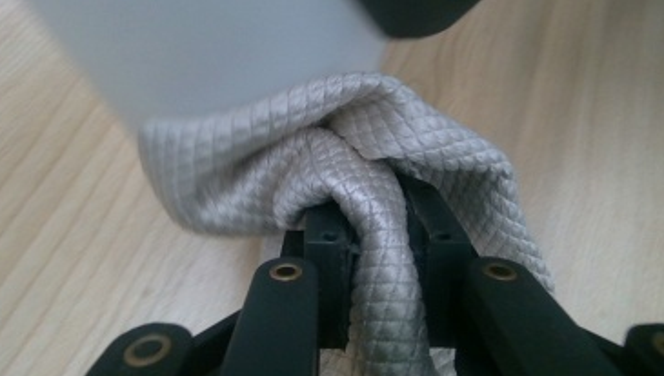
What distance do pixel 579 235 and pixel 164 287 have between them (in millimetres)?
160

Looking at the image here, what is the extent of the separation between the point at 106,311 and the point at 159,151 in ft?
0.24

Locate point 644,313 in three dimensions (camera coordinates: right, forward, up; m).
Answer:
(0.119, 0.150, -0.048)

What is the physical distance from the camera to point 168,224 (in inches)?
5.62

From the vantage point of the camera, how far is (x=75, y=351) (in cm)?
12.6

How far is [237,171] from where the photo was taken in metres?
0.10

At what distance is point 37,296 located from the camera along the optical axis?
5.11 inches

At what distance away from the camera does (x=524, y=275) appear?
2.75 inches

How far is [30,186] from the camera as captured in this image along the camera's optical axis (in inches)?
5.58

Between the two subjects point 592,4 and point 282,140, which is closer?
point 282,140

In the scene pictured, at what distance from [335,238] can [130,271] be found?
3.65 inches

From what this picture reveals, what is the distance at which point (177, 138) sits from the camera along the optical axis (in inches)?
3.44

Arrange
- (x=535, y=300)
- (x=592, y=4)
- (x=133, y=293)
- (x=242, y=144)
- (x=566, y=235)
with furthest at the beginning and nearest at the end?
(x=592, y=4) → (x=566, y=235) → (x=133, y=293) → (x=242, y=144) → (x=535, y=300)

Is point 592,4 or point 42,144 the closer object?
point 42,144

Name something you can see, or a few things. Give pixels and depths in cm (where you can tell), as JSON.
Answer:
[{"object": "cloth", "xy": [344, 164], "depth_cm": 9.2}, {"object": "cylinder", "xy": [208, 42]}]

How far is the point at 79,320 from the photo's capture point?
129 mm

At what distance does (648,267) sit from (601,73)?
93 mm

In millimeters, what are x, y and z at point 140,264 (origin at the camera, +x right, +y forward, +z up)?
(-67, 137, -27)
